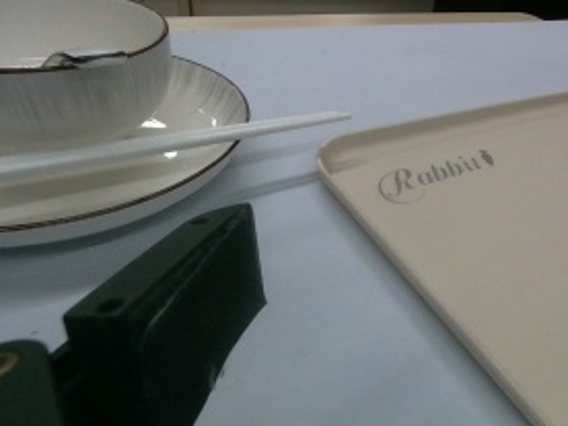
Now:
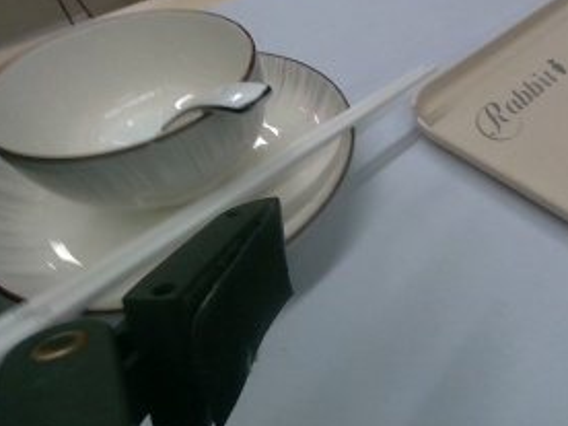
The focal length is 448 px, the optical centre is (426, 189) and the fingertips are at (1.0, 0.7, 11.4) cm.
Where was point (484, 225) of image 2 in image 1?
[332, 273]
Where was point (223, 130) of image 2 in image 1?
[81, 90]
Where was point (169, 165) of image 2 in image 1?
[4, 105]
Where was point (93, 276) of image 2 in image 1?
out of view
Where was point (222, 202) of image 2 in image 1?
[61, 164]
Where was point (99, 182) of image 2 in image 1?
out of view
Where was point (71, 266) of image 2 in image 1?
out of view
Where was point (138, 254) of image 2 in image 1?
out of view
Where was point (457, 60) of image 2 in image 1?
[388, 124]
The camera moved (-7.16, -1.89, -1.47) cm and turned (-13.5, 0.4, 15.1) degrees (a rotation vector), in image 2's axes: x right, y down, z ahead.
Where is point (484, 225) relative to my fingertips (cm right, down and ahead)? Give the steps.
In image 1: (332, 273)
Lens distortion: small
Corrected for the turn = (332, 273) rotated by (13.5, -0.4, -15.1) degrees = (342, 189)
Shift in x = 342 - 484 = -142 px
Pixels from centre = 342 - 426 = -84 px
Depth = (focal length * move right - pixels from centre * move ahead) / shift = (448 * (-7.16) - (-84) * (-1.47)) / (-142) = (-3207.68 - 123.48) / (-142) = -3331.16 / (-142) = 23.5 cm
Right of the camera = (x - centre x) * depth / focal length = (484 - 426) * 23.5 / 448 = 3.0 cm
Down from the camera = (y - centre y) * depth / focal length = (225 - 189) * 23.5 / 448 = 1.9 cm
From the fingertips = (right, down, depth) - fingertips = (3.0, 1.9, 23.5) - (1.0, 0.7, 11.4) = (2.0, 1.2, 12.1) cm
Would closing now pinch that exact spot? no
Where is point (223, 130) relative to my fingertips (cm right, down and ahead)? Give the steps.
In image 1: (81, 90)
Lens distortion: small
Corrected for the turn = (81, 90) rotated by (13.5, -0.4, -15.1) degrees = (26, 76)
Shift in x = 26 - 223 = -197 px
Pixels from centre = 26 - 426 = -400 px
Depth = (focal length * move right - pixels from centre * move ahead) / shift = (448 * (-7.16) - (-400) * (-1.47)) / (-197) = (-3207.68 - 588) / (-197) = -3795.68 / (-197) = 19.3 cm
Right of the camera = (x - centre x) * depth / focal length = (223 - 426) * 19.3 / 448 = -8.7 cm
Down from the camera = (y - centre y) * depth / focal length = (130 - 189) * 19.3 / 448 = -2.5 cm
From the fingertips = (right, down, depth) - fingertips = (-8.7, -2.5, 19.3) - (1.0, 0.7, 11.4) = (-9.7, -3.2, 7.9) cm
Would closing now pinch that exact spot? no
